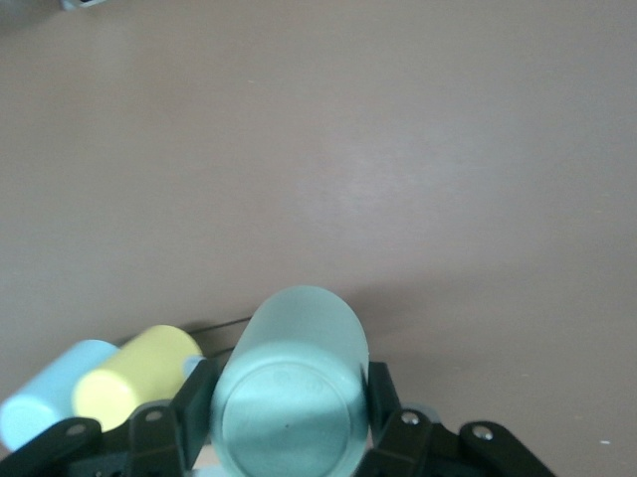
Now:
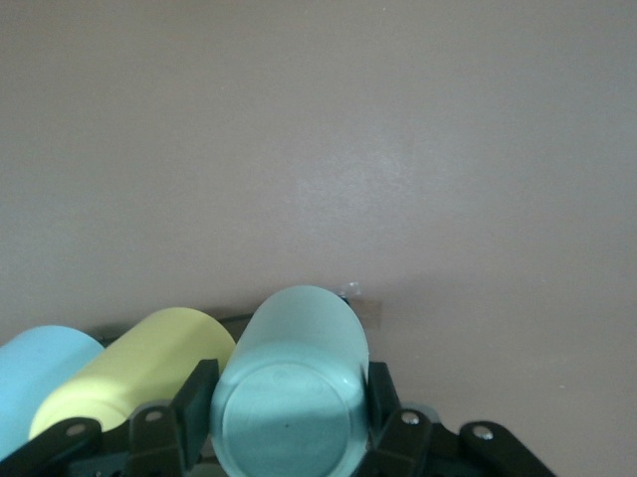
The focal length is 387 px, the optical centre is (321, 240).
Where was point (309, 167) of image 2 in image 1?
[254, 216]
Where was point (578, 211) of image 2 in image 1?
[459, 231]
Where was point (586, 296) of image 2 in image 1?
[470, 297]
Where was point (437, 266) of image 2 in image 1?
[352, 282]
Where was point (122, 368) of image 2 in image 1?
[118, 364]
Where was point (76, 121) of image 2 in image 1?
[100, 199]
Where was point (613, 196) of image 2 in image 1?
[487, 217]
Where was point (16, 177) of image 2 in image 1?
[68, 240]
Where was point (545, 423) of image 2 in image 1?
[445, 395]
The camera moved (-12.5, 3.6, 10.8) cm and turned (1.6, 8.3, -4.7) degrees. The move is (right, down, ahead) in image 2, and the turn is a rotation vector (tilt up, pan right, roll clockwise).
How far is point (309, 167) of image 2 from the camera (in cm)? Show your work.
In image 1: (254, 216)
Lens distortion: small
Corrected for the turn = (254, 216) rotated by (-1.6, -8.3, 4.7) degrees = (196, 218)
Shift in x = 196 - 309 = -113 px
Pixels from centre = 196 - 321 = -125 px
Depth = (focal length · move right - pixels from centre · move ahead) / shift = (387 · (-12.5) - (-125) · 10.8) / (-113) = (-4837.5 - (-1350)) / (-113) = -3487.5 / (-113) = 30.9 cm
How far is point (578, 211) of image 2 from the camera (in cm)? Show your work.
In image 1: (459, 231)
Lens distortion: small
Corrected for the turn = (459, 231) rotated by (-1.6, -8.3, 4.7) degrees = (398, 251)
Shift in x = 398 - 578 = -180 px
Pixels from centre = 398 - 321 = 77 px
Depth = (focal length · move right - pixels from centre · move ahead) / shift = (387 · (-12.5) - 77 · 10.8) / (-180) = (-4837.5 - 831.6) / (-180) = -5669.1 / (-180) = 31.5 cm
